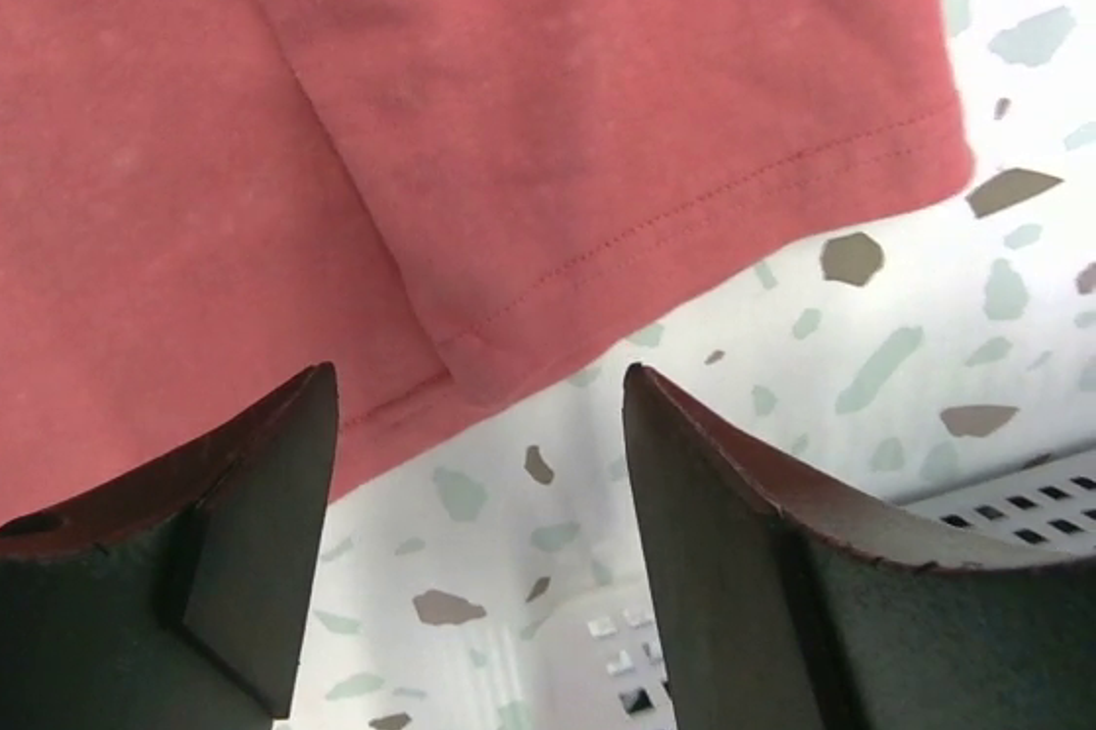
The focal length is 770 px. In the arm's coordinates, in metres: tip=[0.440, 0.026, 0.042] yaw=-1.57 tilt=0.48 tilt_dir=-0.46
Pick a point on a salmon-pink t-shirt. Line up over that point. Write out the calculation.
Salmon-pink t-shirt: pixel (230, 99)
Where the gripper would land: (447, 313)
Error right in the image ≈ -0.041 m
Error up in the image ≈ 0.051 m
Image right, in the arm's axes = (cos(yaw), sin(yaw)) = (cos(-1.57), sin(-1.57)) = (0.001, -1.000)
Image up, in the arm's axes = (-sin(yaw), cos(yaw)) = (1.000, 0.001)
Move = error right * image right + error up * image up = -0.041 * (0.001, -1.000) + 0.051 * (1.000, 0.001) = (0.051, 0.041) m
Goal = tip + move = (0.440, 0.026) + (0.051, 0.041) = (0.491, 0.067) m
Distance to move = sqrt(0.051^2 + 0.041^2) = 0.065 m
Lined up already (within 0.02 m)? 0.065 >= 0.02, so no
